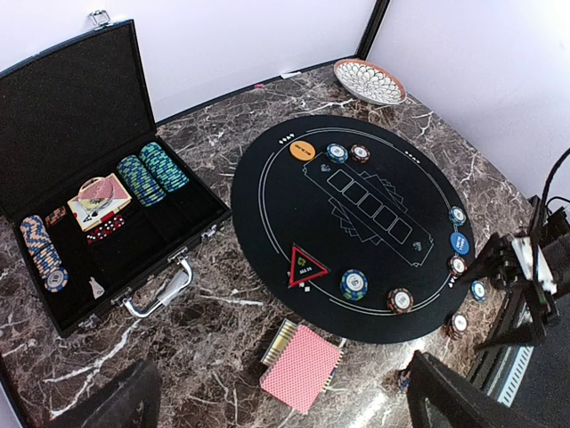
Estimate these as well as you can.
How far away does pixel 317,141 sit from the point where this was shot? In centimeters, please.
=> 59.5 centimeters
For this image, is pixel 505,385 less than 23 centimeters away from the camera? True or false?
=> false
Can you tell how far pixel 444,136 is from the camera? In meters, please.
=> 0.717 meters
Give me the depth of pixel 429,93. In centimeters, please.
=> 83.3 centimeters
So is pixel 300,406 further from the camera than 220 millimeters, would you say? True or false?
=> true
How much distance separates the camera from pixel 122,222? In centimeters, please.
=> 40.8 centimeters
